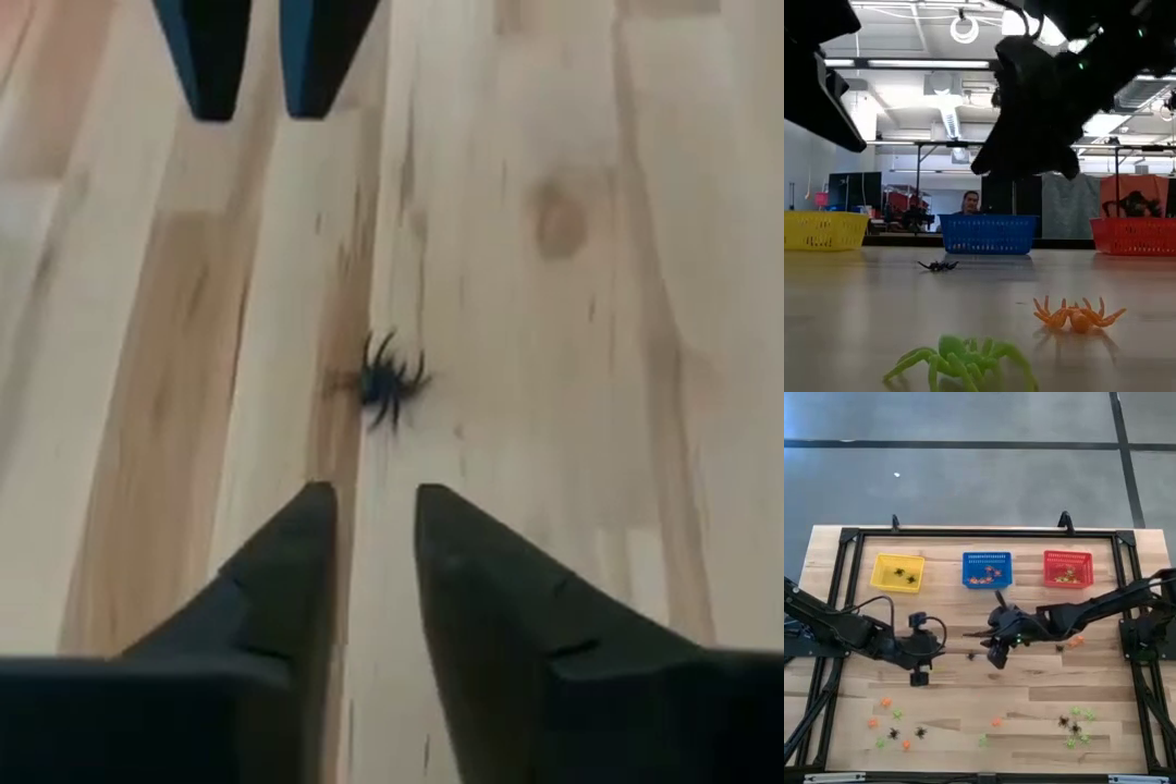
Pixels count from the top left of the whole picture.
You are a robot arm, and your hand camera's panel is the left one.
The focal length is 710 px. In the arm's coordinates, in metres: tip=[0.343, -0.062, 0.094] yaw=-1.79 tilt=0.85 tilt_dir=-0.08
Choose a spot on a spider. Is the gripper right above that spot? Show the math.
Spider: at (384, 382)
Going straight down, the gripper lands at: (412, 633)
Gap right in the image ≈ -0.004 m
Gap up in the image ≈ 0.079 m
Image right, in the arm's axes = (cos(yaw), sin(yaw)) = (cos(-1.79), sin(-1.79)) = (-0.217, -0.976)
Image up, in the arm's axes = (-sin(yaw), cos(yaw)) = (0.976, -0.217)
Move = gap right · image right + gap up · image up = -0.004 · (-0.217, -0.976) + 0.079 · (0.976, -0.217) = (0.078, -0.013) m
Target = tip + move = (0.343, -0.062) + (0.078, -0.013) = (0.421, -0.075) m
Length of the move = √(0.078² + (-0.013)²) = 0.079 m
Lined up (within 0.02 m)? 0.079 ≥ 0.02, so no
